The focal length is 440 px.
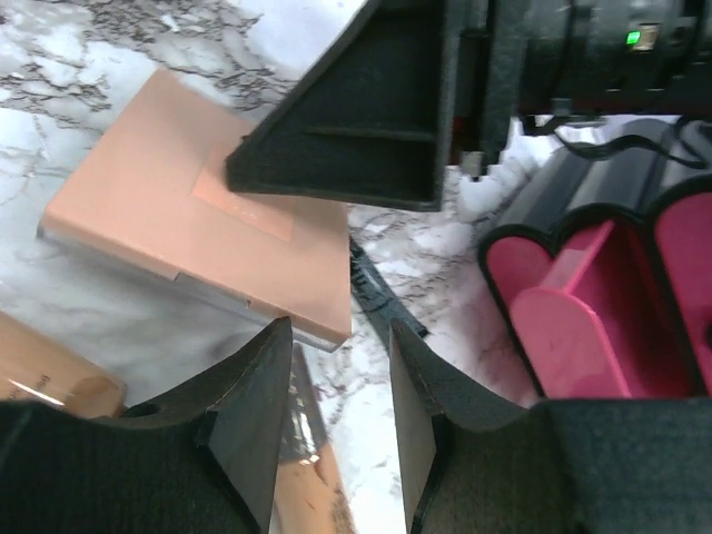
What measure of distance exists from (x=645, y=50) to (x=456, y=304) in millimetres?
213

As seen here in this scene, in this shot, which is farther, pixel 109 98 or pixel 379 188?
pixel 109 98

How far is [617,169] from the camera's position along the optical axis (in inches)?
12.56

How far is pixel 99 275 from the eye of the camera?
0.558 ft

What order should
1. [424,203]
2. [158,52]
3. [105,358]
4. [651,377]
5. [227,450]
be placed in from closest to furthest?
[227,450]
[424,203]
[105,358]
[158,52]
[651,377]

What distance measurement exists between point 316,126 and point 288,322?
6.7cm

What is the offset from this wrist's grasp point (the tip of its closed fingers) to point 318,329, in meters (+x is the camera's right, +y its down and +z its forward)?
(-0.009, 0.003, 0.020)

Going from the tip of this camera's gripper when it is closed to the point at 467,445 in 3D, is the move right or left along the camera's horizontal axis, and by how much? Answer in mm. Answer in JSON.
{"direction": "right", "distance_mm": 18}

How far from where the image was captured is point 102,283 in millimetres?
171

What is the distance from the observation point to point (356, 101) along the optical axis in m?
0.143

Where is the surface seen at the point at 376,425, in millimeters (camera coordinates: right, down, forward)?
(10, 90, 256)

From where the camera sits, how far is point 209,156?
16.8cm

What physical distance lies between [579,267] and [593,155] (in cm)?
20.0

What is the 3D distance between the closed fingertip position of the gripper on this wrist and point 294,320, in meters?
0.023

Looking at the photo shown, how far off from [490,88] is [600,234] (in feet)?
0.564

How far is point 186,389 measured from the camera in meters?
0.086

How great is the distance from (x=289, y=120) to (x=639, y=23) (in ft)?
0.382

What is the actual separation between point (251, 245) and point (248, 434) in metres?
0.084

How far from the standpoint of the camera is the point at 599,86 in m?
0.149

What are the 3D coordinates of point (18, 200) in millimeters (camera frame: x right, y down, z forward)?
(-124, -26, 156)

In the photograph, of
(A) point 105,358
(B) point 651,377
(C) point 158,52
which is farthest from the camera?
(B) point 651,377

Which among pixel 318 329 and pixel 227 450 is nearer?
pixel 227 450

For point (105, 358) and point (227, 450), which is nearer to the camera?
point (227, 450)

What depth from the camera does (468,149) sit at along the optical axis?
0.505 ft

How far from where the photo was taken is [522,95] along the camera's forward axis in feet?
0.505

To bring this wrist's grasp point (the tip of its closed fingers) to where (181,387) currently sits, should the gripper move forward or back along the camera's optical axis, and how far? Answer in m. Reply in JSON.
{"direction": "back", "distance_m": 0.062}

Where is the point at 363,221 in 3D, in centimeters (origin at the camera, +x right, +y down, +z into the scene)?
(0.2, -3.2, 27.5)
